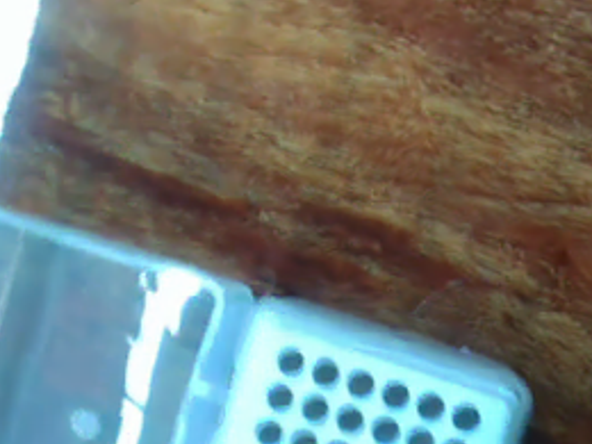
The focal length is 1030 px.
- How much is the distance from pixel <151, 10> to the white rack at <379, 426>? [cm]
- 16.5 cm
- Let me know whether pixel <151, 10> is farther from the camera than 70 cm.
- no
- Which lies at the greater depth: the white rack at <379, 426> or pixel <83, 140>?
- pixel <83, 140>
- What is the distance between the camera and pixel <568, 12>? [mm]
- 341 mm
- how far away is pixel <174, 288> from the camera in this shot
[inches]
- 14.2 in
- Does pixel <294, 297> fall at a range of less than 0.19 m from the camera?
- no
